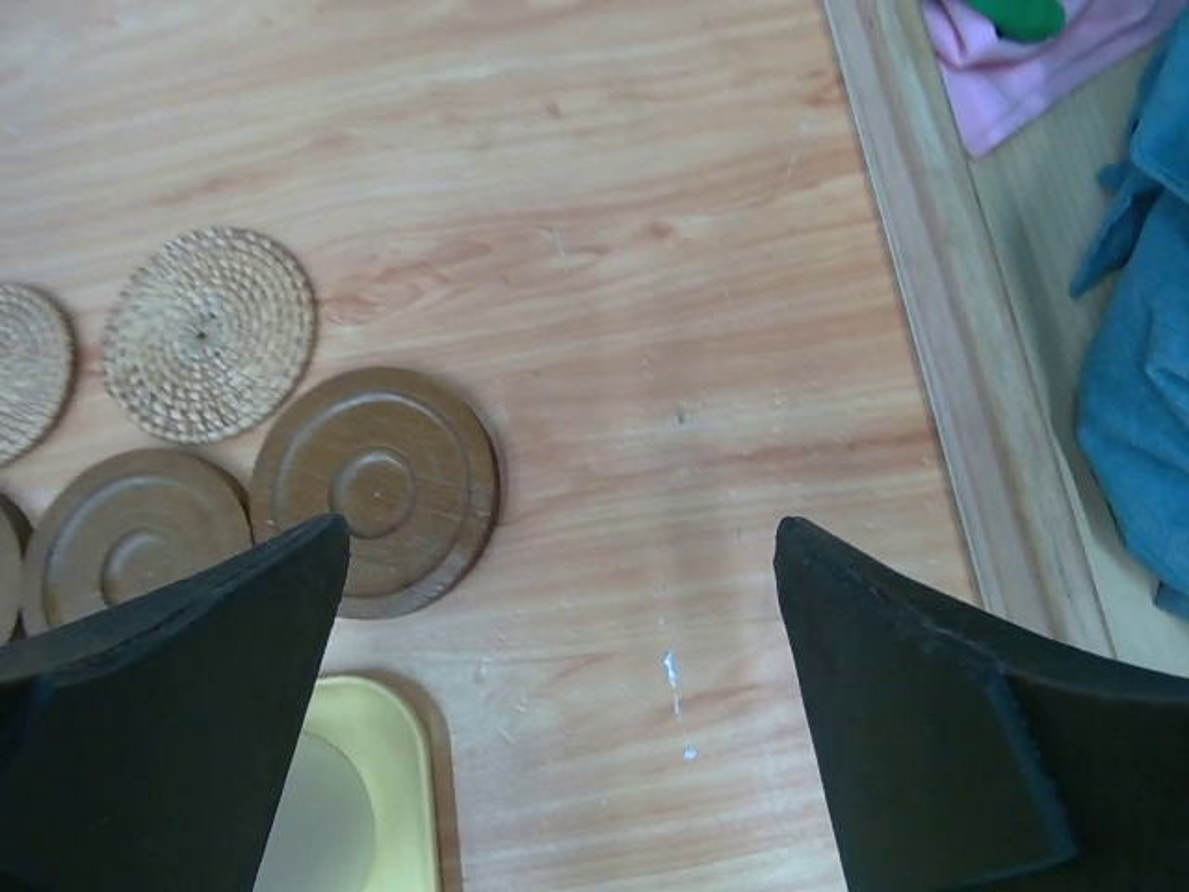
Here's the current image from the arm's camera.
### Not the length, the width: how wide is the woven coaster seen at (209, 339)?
Maybe 10.7 cm.

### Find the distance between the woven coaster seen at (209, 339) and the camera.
The depth is 34.3 cm.

